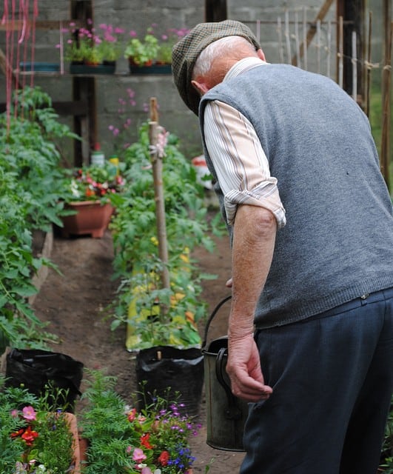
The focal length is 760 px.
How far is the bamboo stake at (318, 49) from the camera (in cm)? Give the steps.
Opposite edges: (318, 20), (318, 73)
Actual size ≈ 36.6 cm
Size in the image = 73 - 20 = 53 px
Distance = focal length · actual size / size in the image = 760 · 36.6 / 53 = 524.8 cm
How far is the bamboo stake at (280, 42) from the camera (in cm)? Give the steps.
Opposite edges: (278, 17), (281, 63)
Actual size ≈ 34.3 cm
Size in the image = √((281 - 278)² + (63 - 17)²) = 46 px
Distance = focal length · actual size / size in the image = 760 · 34.3 / 46 = 566.7 cm
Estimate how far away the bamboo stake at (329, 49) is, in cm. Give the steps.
Opposite edges: (329, 21), (328, 76)
Actual size ≈ 36.7 cm
Size in the image = √((329 - 328)² + (76 - 21)²) = 55 px
Distance = focal length · actual size / size in the image = 760 · 36.7 / 55 = 507.1 cm
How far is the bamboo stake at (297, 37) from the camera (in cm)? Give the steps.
Opposite edges: (298, 15), (295, 65)
Actual size ≈ 35.0 cm
Size in the image = √((298 - 295)² + (65 - 15)²) = 50 px
Distance = focal length · actual size / size in the image = 760 · 35.0 / 50 = 532.0 cm
